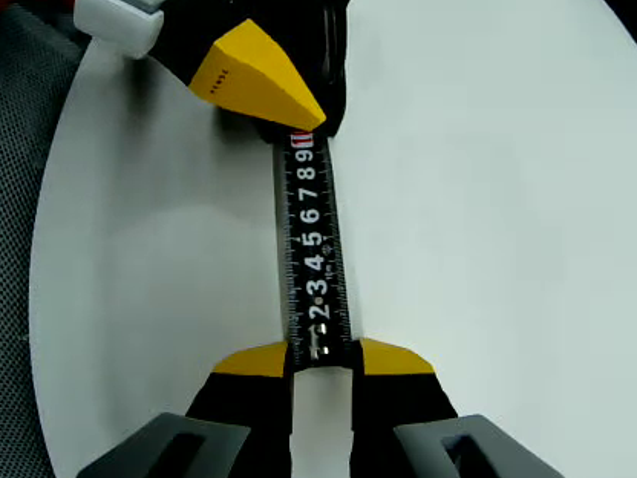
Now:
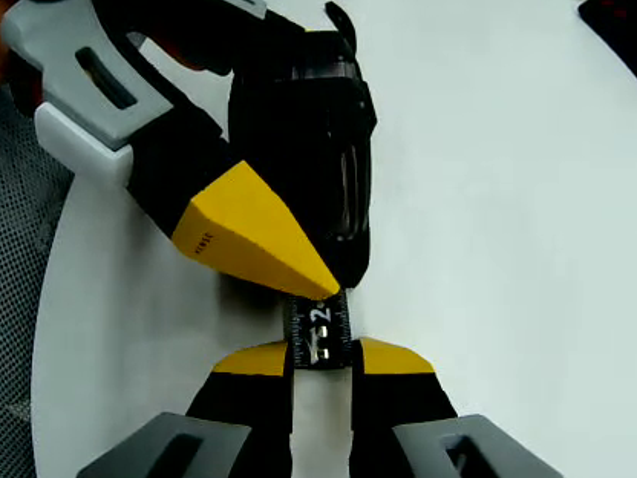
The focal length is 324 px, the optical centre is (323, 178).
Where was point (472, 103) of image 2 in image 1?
[446, 9]
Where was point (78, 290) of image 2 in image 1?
[76, 186]
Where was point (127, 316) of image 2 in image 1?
[123, 199]
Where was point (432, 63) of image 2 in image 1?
out of view
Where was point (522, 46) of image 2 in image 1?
out of view
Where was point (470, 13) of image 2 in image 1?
out of view
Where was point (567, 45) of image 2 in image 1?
out of view
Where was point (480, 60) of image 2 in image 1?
out of view
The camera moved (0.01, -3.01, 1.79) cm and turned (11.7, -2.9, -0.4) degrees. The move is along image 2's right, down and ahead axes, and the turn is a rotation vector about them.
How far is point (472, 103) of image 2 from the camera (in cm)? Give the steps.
In image 1: (446, 9)
Lens distortion: too large to triangulate
Estimated depth ≈ 20.9 cm
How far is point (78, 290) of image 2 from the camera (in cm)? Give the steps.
In image 1: (76, 186)
Lens distortion: too large to triangulate
Estimated depth ≈ 14.5 cm
